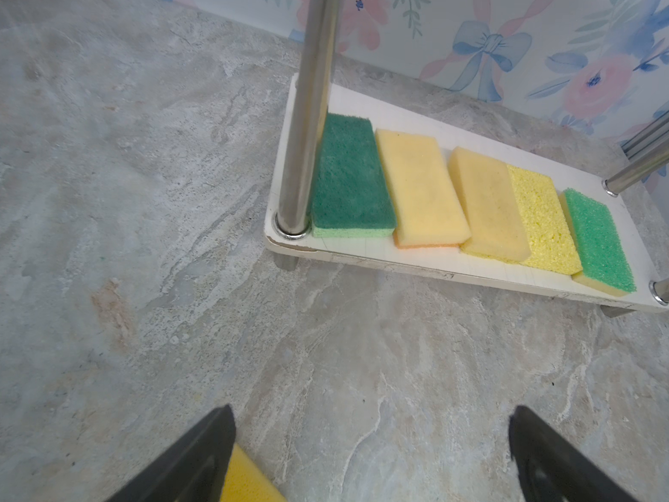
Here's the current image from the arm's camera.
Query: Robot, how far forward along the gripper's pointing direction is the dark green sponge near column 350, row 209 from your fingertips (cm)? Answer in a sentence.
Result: Depth-wise, along the approach, the dark green sponge near column 350, row 209 lies in front of the fingers by 16.2 centimeters.
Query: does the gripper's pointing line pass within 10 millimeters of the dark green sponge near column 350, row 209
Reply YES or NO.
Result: NO.
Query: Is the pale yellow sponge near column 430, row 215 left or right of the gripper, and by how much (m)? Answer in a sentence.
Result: The TCP must translate sideways to align with the pale yellow sponge near column 430, row 215, by 0.056 meters right.
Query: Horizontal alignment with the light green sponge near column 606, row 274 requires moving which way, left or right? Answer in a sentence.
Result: Relative to my fingers, the light green sponge near column 606, row 274 is on my right.
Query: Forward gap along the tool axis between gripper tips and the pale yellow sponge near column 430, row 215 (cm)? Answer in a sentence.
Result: The remaining forward travel before the fingers are even with the pale yellow sponge near column 430, row 215 is 18.3 centimeters.
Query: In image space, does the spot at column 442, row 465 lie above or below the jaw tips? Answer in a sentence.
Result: The spot at column 442, row 465 appears below the jaw tips in the 2D image.
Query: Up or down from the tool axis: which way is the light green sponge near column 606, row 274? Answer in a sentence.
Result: For pointing at the light green sponge near column 606, row 274, the required vertical shift in the tool frame is down.
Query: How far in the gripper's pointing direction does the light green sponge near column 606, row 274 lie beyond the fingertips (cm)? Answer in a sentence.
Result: In the pointing direction, the distance still to close between the jaws and the light green sponge near column 606, row 274 is 20.8 centimeters.
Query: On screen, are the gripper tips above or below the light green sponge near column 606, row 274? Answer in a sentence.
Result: In the photo, the gripper tips are below the light green sponge near column 606, row 274.
